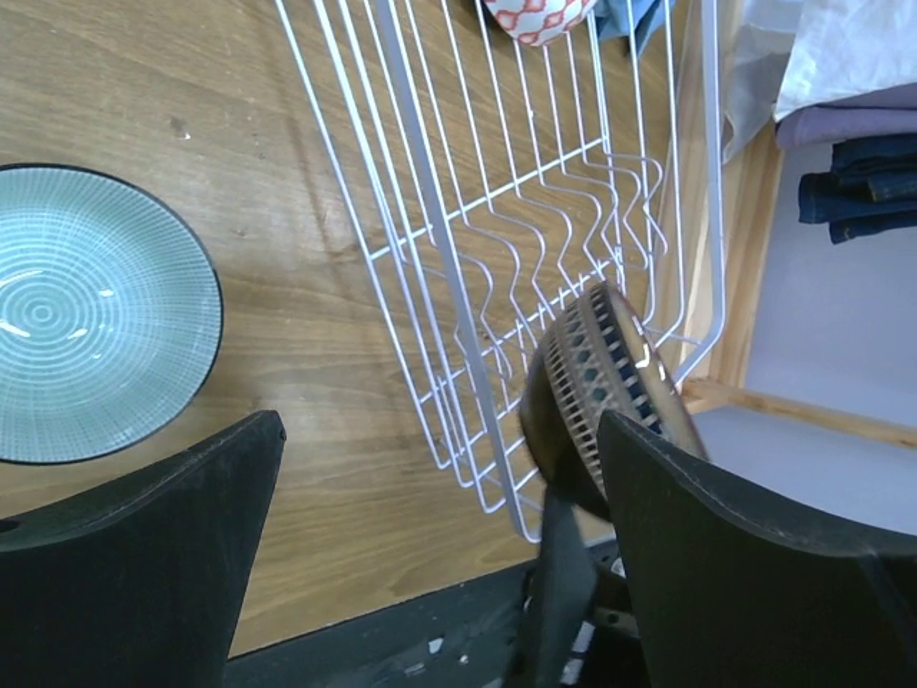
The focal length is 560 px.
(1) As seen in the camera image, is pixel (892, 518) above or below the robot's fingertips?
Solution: Below
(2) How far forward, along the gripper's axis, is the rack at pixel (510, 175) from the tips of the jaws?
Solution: 314mm
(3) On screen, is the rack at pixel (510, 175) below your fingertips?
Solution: No
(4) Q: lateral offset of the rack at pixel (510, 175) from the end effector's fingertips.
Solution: Right 45mm
